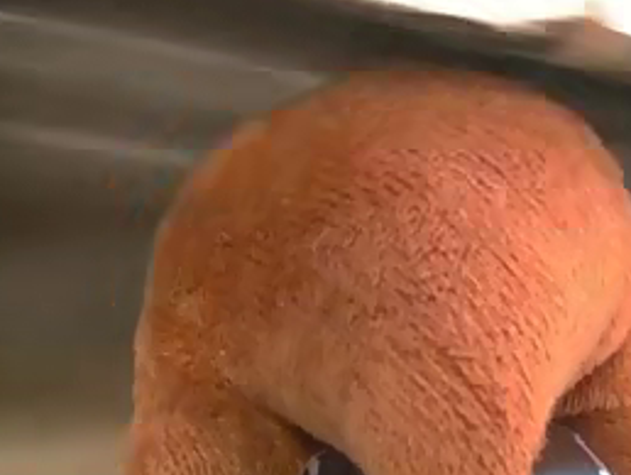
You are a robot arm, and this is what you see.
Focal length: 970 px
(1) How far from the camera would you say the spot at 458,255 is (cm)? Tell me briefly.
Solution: Approximately 7.9 cm.
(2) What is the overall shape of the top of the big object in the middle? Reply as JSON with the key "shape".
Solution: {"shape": "rounded"}
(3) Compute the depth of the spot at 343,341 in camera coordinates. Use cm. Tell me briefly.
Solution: Close to 7.9 cm.
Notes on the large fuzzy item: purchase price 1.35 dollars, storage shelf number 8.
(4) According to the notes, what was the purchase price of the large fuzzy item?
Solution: The purchase price was 1.35 dollars.
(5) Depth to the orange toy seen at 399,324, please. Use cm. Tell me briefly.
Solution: Depth: 7.6 cm.
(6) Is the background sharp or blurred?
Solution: The background is blurred.
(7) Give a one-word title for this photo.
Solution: Plush
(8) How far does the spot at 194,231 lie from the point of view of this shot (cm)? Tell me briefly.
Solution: Roughly 10.1 cm.
